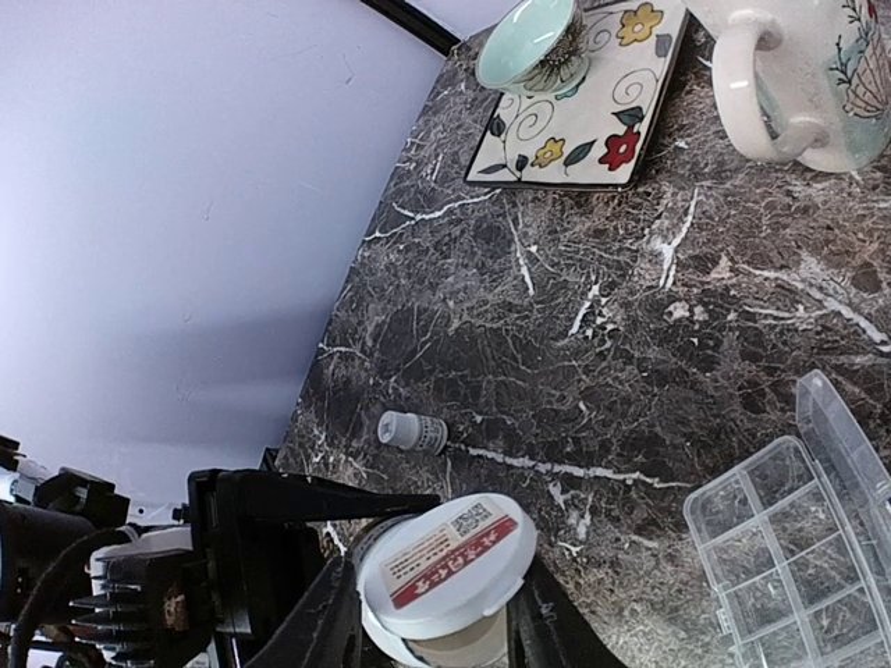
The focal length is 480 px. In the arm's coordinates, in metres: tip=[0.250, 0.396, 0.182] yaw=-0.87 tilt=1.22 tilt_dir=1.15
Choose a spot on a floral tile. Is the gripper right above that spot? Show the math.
Floral tile: pixel (579, 138)
Where the gripper would land: (434, 577)
Gap right in the image: about -0.005 m, after correcting for the viewing angle (in raw pixels, the point is right of the landing spot)
Gap up in the image: about 0.314 m
Image right, in the arm's axes = (cos(yaw), sin(yaw)) = (cos(-0.87), sin(-0.87)) = (0.645, -0.764)
Image up, in the arm's axes = (-sin(yaw), cos(yaw)) = (0.764, 0.645)
Move = gap right * image right + gap up * image up = -0.005 * (0.645, -0.764) + 0.314 * (0.764, 0.645) = (0.237, 0.206) m
New position = tip + move = (0.250, 0.396) + (0.237, 0.206) = (0.487, 0.602) m
Length of the move = sqrt(0.237^2 + 0.206^2) = 0.314 m
Lined up (within 0.02 m)? 0.314 >= 0.02, so no
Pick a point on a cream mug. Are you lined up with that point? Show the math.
Cream mug: pixel (802, 63)
Where the gripper would land: (434, 577)
Gap right in the image: about 0.137 m
Gap up in the image: about 0.154 m
Image right, in the arm's axes = (cos(yaw), sin(yaw)) = (cos(-0.87), sin(-0.87)) = (0.645, -0.764)
Image up, in the arm's axes = (-sin(yaw), cos(yaw)) = (0.764, 0.645)
Move = gap right * image right + gap up * image up = 0.137 * (0.645, -0.764) + 0.154 * (0.764, 0.645) = (0.206, -0.005) m
New position = tip + move = (0.250, 0.396) + (0.206, -0.005) = (0.456, 0.391) m
Length of the move = sqrt(0.206^2 + (-0.005)^2) = 0.206 m
Lined up (within 0.02 m)? 0.206 >= 0.02, so no
